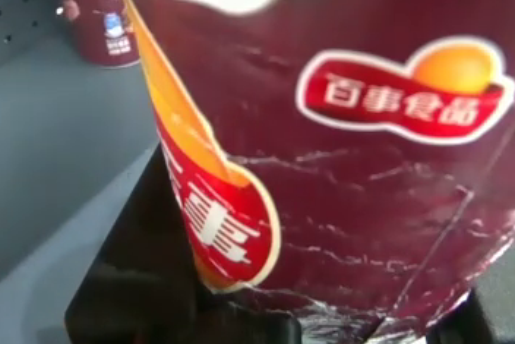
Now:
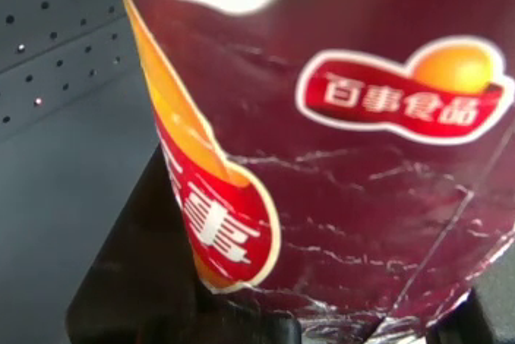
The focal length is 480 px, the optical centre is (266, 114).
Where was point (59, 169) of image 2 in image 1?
[8, 117]
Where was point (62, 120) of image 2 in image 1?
[9, 73]
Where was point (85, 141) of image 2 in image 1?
[34, 90]
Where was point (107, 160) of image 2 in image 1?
[56, 105]
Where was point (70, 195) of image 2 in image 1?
[20, 140]
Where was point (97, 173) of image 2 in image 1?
[46, 118]
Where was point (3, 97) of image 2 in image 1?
out of view
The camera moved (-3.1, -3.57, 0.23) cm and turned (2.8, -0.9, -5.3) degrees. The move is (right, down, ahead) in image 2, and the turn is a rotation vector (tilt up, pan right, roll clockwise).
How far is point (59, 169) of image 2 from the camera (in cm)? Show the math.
Match in image 1: (8, 117)
Lens distortion: small
Without the rotation = (8, 117) rotated by (-2.8, 0.9, 5.3) degrees = (17, 117)
Shift in y = 117 - 169 = -52 px
Pixels from centre = 117 - 114 = 3 px
Depth = (focal length · move down - pixels from centre · move ahead) / shift = (480 · (-3.57) - 3 · 0.23) / (-52) = (-1713.6 - 0.69) / (-52) = -1714.29 / (-52) = 33.0 cm
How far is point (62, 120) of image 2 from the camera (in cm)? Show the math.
Match in image 1: (9, 73)
Lens distortion: small
Without the rotation = (9, 73) rotated by (-2.8, 0.9, 5.3) degrees = (23, 74)
Shift in y = 74 - 120 = -46 px
Pixels from centre = 74 - 114 = -40 px
Depth = (focal length · move down - pixels from centre · move ahead) / shift = (480 · (-3.57) - (-40) · 0.23) / (-46) = (-1713.6 - (-9.2)) / (-46) = -1704.4 / (-46) = 37.1 cm
